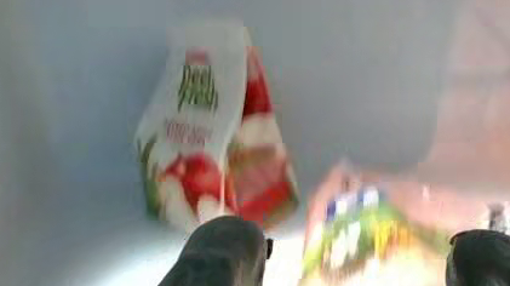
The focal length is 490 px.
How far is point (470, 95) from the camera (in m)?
0.34
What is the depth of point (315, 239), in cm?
21.5
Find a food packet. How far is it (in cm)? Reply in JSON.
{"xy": [212, 152], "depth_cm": 23.1}
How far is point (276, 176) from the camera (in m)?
0.26
